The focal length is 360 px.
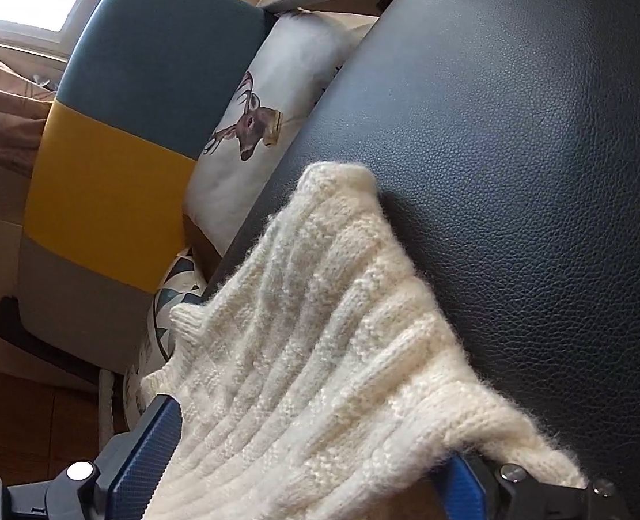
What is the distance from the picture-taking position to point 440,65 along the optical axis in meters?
0.167

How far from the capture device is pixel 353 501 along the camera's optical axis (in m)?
0.090

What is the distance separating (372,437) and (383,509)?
36 mm

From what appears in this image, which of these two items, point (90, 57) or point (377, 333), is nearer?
point (377, 333)

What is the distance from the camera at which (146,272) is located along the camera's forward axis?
0.835 m

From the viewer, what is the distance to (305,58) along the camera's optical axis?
0.496 metres

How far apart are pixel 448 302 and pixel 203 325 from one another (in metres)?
0.178

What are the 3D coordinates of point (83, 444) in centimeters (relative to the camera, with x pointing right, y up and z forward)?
(-100.5, -76.7, 111.0)

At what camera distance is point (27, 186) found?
2.693 feet

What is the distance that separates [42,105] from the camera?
0.646m

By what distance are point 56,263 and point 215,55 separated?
668 millimetres

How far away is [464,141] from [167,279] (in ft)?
2.461

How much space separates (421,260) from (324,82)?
43.9 cm

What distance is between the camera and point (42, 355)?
3.056ft

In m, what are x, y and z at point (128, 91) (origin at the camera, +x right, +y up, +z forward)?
(-0.403, 0.379, 0.626)

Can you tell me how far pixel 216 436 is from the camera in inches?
7.19

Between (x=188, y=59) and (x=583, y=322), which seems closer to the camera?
(x=583, y=322)

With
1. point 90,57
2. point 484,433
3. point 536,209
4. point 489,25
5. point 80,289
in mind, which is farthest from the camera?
point 80,289

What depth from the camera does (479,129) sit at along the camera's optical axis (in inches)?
5.41

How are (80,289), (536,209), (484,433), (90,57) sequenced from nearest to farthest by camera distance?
(484,433) < (536,209) < (90,57) < (80,289)

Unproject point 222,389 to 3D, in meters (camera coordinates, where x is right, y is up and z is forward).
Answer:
(-0.059, -0.078, 0.199)

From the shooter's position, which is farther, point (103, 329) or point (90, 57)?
point (103, 329)

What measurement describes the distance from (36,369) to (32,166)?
96.8cm
